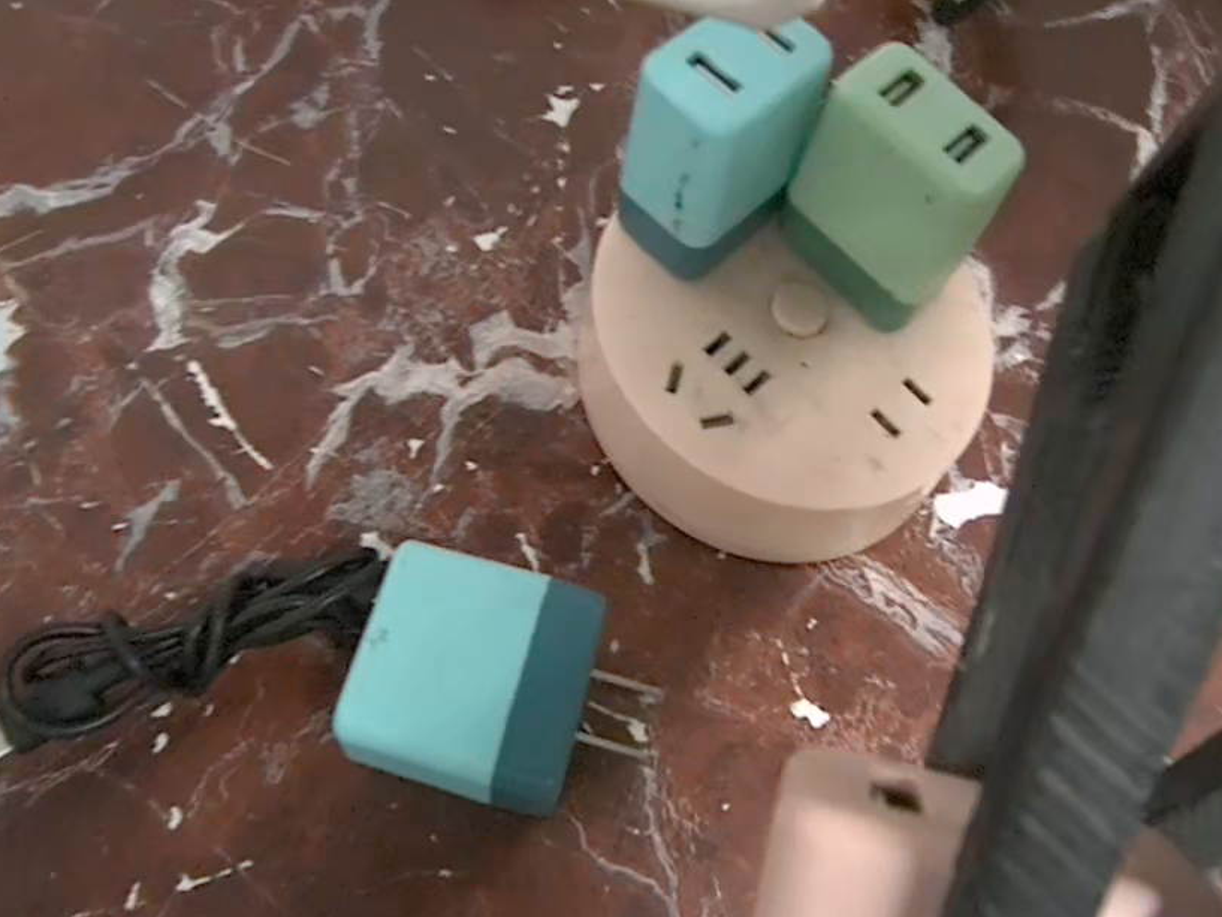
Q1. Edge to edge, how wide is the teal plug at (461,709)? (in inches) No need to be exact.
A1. Roughly 2 inches.

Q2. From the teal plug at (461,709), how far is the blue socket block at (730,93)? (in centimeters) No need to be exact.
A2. Roughly 13 centimeters.

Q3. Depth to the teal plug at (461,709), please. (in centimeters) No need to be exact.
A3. Roughly 19 centimeters.

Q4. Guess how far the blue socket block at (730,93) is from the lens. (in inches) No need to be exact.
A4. Roughly 8 inches.

